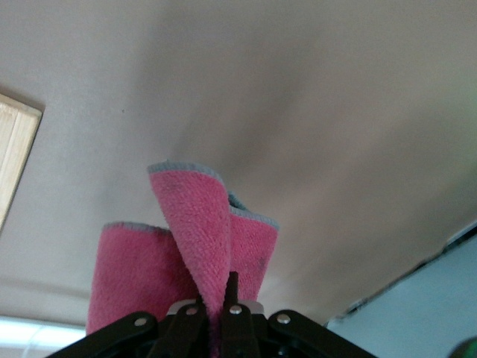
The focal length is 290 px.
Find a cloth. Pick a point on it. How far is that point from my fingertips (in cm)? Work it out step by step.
Where the fingertips would meet: pixel (221, 285), depth ≈ 16.4 cm
Cloth: pixel (150, 268), depth ≈ 16.1 cm
Ahead = object depth − fingertip depth = 16.1 − 16.4 = -0.3 cm
Right of the fingertips ≈ -4.0 cm
Down from the fingertips ≈ -1.0 cm
Straight-line distance = √(ahead² + right² + down²) = √((-0.3)² + (-4.0)² + (-1.0)²) = 4.1 cm
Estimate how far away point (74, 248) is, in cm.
49.1
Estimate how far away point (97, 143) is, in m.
0.37
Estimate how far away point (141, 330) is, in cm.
10.4
